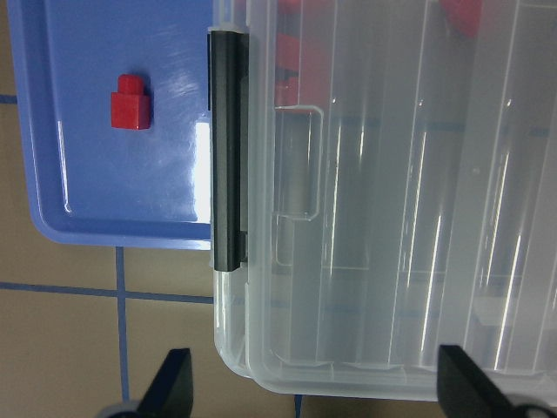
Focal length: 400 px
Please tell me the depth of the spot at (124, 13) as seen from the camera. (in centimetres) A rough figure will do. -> 43cm
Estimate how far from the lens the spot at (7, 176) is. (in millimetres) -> 485mm
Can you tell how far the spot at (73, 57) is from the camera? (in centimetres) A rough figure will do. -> 45cm
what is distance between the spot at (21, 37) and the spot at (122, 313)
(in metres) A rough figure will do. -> 0.34m
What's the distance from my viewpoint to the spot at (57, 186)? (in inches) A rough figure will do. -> 19in
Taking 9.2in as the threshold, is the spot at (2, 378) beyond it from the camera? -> yes
